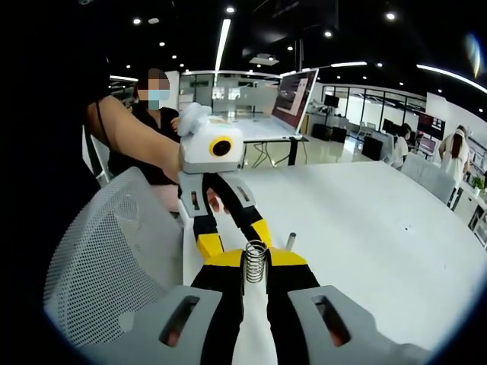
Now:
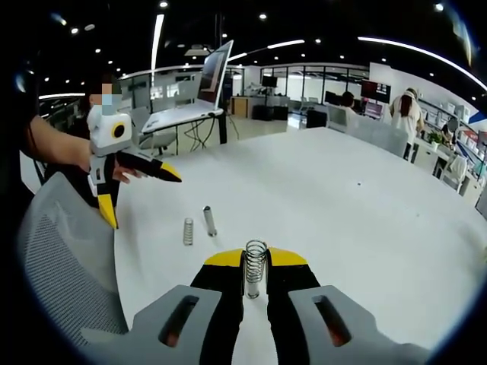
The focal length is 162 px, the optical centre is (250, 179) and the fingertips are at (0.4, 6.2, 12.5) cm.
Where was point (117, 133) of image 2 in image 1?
[218, 150]
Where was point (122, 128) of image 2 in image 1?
[228, 145]
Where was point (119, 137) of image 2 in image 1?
[220, 155]
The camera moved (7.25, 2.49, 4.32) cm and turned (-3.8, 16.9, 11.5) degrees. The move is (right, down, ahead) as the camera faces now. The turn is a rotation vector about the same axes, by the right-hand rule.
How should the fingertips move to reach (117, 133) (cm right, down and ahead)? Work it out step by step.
Match in image 1: (218, 150)
Lens distortion: too large to triangulate
Depth ≈ 18.3 cm
Right of the camera ≈ -21.1 cm
Down from the camera ≈ -7.3 cm
Offset = (right, down, depth) - fingertips = (-21.1, -7.3, 18.3) - (0.4, 6.2, 12.5) = (-21.5, -13.5, 5.8) cm
Is that point where the fingertips would close? no
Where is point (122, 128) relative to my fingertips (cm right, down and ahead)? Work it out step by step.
Match in image 1: (228, 145)
Lens distortion: too large to triangulate
Depth ≈ 18.9 cm
Right of the camera ≈ -20.5 cm
Down from the camera ≈ -8.2 cm
Offset = (right, down, depth) - fingertips = (-20.5, -8.2, 18.9) - (0.4, 6.2, 12.5) = (-20.9, -14.4, 6.4) cm
Is that point where the fingertips would close? no
